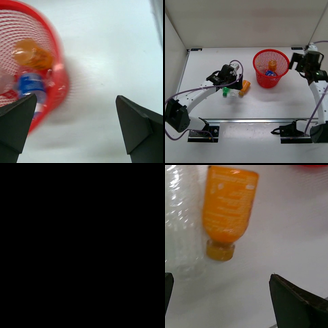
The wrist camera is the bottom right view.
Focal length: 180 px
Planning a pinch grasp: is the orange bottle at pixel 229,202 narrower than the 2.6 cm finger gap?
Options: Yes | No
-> No
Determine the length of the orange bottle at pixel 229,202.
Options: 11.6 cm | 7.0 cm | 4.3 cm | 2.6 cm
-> 11.6 cm
